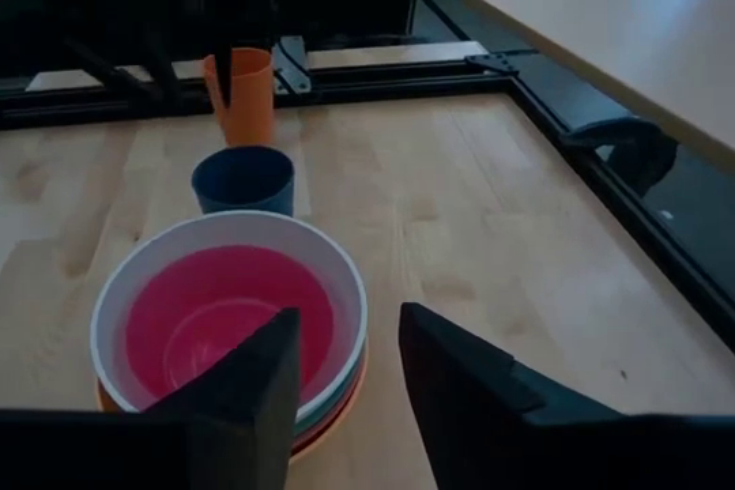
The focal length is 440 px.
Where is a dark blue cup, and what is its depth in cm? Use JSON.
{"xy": [242, 177], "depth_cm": 37.2}
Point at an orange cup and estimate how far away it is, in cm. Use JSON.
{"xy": [245, 120], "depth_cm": 50.7}
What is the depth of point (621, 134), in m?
0.50
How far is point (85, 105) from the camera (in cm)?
61.0
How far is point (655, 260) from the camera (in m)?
0.40
